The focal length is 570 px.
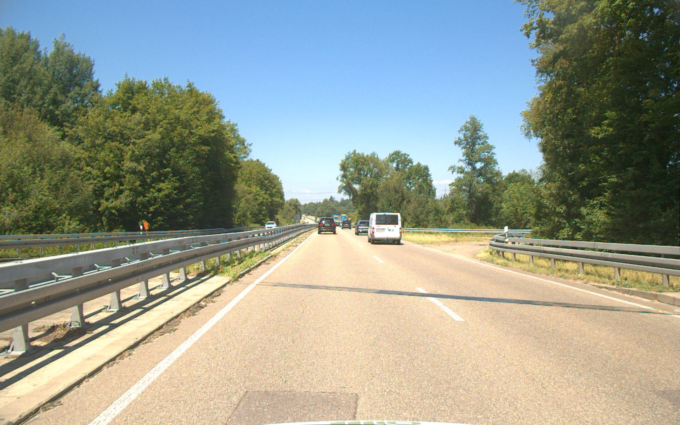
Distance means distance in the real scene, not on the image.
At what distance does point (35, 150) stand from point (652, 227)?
121ft

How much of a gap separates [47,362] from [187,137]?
59.0m

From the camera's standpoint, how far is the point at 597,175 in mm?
18833

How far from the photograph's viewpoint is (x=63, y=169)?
39310 millimetres

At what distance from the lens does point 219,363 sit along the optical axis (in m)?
6.02

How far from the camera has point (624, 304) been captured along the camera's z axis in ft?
34.1

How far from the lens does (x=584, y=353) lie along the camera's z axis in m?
6.60

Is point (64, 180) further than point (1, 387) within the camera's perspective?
Yes

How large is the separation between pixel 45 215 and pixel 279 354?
33555mm

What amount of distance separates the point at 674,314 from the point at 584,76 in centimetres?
1328

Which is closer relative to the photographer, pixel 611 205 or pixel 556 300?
pixel 556 300

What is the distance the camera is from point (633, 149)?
1747 centimetres

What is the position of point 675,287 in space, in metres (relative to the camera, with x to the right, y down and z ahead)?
(6.51, 1.48, 11.28)

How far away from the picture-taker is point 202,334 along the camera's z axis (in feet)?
24.5

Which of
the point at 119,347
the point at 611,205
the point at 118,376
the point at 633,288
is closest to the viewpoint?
the point at 118,376

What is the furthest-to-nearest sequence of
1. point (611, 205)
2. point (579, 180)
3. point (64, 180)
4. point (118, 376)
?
point (64, 180) → point (579, 180) → point (611, 205) → point (118, 376)

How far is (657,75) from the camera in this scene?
17042 mm

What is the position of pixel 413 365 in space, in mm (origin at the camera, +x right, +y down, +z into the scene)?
(714, 1560, 5971)

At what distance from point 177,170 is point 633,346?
55928mm

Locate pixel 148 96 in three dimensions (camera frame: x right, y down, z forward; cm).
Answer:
(-2050, -1119, 5951)

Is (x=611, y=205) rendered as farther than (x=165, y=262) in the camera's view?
Yes

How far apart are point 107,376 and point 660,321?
772 cm

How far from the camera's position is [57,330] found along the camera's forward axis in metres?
7.10
